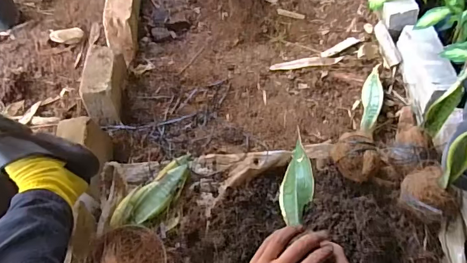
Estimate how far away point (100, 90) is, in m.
0.993
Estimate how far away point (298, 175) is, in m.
0.623
